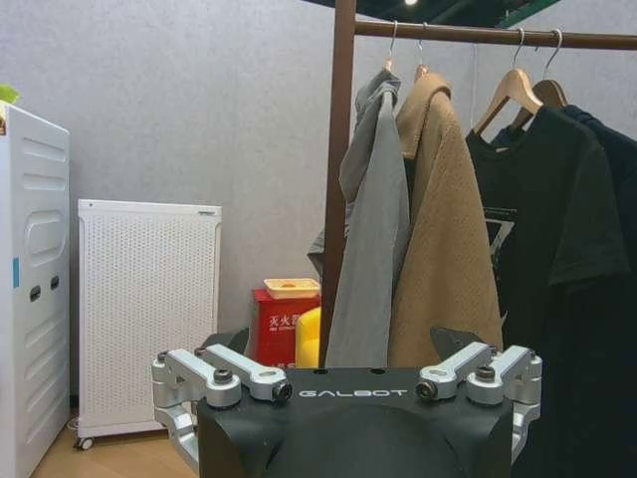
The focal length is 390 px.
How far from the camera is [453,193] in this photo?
47.3 centimetres

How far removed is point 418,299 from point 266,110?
1.879m

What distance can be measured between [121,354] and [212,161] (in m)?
1.032

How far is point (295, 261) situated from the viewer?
2.304m

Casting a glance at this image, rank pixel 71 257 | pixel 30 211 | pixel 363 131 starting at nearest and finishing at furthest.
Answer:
pixel 363 131
pixel 30 211
pixel 71 257

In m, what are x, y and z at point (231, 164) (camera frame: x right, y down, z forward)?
(-0.477, -0.426, 2.110)

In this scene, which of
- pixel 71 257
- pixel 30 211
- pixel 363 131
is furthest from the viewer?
pixel 71 257

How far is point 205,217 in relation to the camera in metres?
1.730

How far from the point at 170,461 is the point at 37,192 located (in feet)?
3.901

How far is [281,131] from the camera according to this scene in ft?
7.139

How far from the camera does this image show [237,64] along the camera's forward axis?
6.725ft

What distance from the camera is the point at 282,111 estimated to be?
2.161m

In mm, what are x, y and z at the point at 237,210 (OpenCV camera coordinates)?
(-454, -183, 2154)

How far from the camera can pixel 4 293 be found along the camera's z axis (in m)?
1.236

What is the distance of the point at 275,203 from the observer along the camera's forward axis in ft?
7.283

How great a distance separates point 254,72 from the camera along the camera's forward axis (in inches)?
82.04

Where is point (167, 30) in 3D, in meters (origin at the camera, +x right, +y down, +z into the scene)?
(-0.752, -1.055, 1.921)

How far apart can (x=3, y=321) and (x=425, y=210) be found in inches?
55.21

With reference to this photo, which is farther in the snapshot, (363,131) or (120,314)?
(120,314)

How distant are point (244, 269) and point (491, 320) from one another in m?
1.860

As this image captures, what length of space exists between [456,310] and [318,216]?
1.828 m

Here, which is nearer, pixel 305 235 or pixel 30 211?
pixel 30 211
